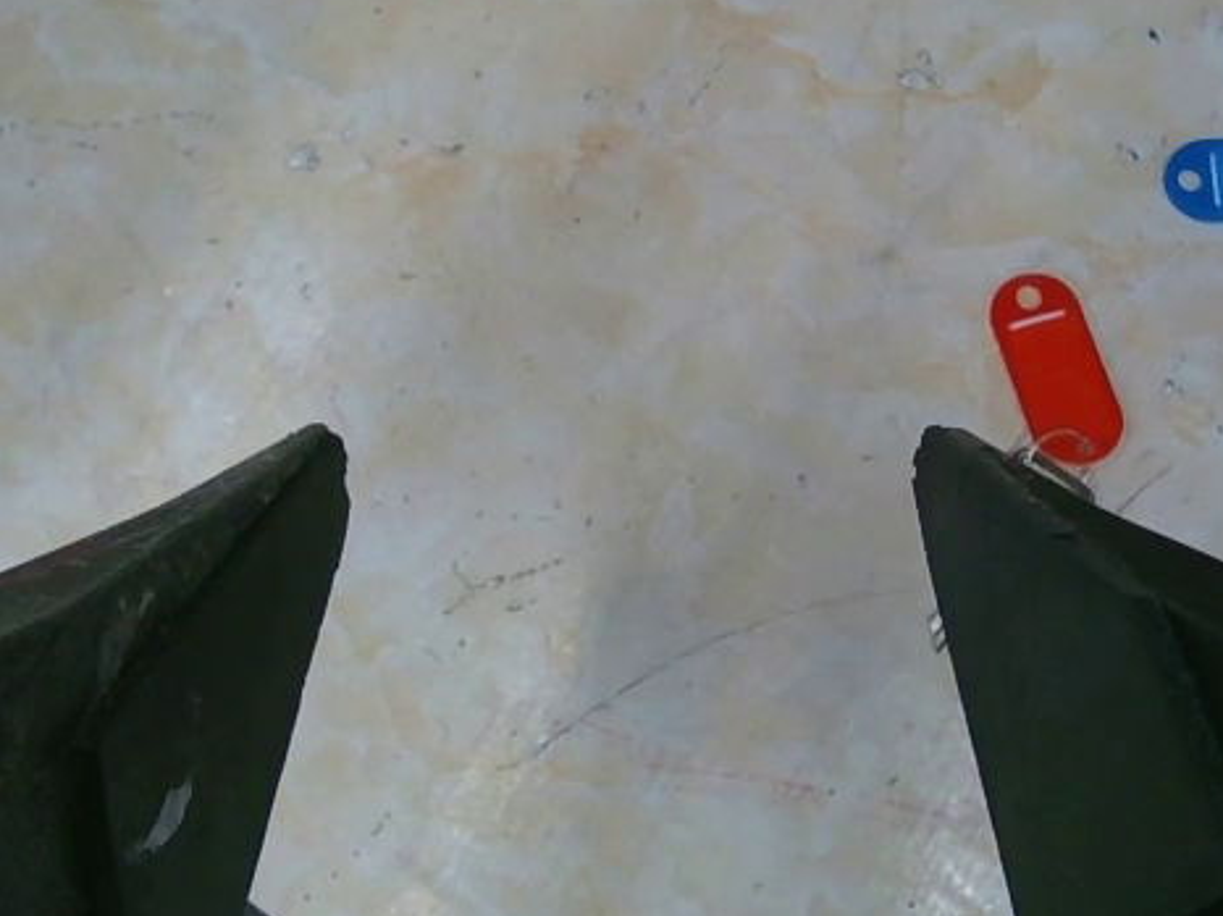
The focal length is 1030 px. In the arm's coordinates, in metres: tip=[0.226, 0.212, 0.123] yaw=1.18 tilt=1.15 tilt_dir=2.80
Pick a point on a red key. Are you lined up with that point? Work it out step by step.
Red key: at (1040, 326)
Going straight down, the gripper lands at: (693, 510)
Gap right in the image: about 0.087 m
Gap up in the image: about 0.043 m
Image right, in the arm's axes = (cos(yaw), sin(yaw)) = (cos(1.18), sin(1.18)) = (0.381, 0.925)
Image up, in the arm's axes = (-sin(yaw), cos(yaw)) = (-0.925, 0.381)
Move = gap right * image right + gap up * image up = 0.087 * (0.381, 0.925) + 0.043 * (-0.925, 0.381) = (-0.007, 0.097) m
Goal = tip + move = (0.226, 0.212) + (-0.007, 0.097) = (0.219, 0.309) m
Distance to move = sqrt((-0.007)^2 + 0.097^2) = 0.097 m
Lined up (within 0.02 m)? 0.097 >= 0.02, so no
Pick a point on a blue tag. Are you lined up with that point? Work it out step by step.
Blue tag: at (1221, 179)
Going straight down, the gripper lands at: (693, 510)
Gap right in the image: about 0.134 m
Gap up in the image: about 0.079 m
Image right, in the arm's axes = (cos(yaw), sin(yaw)) = (cos(1.18), sin(1.18)) = (0.381, 0.925)
Image up, in the arm's axes = (-sin(yaw), cos(yaw)) = (-0.925, 0.381)
Move = gap right * image right + gap up * image up = 0.134 * (0.381, 0.925) + 0.079 * (-0.925, 0.381) = (-0.022, 0.154) m
Goal = tip + move = (0.226, 0.212) + (-0.022, 0.154) = (0.204, 0.366) m
Distance to move = sqrt((-0.022)^2 + 0.154^2) = 0.156 m
Lined up (within 0.02 m)? 0.156 >= 0.02, so no
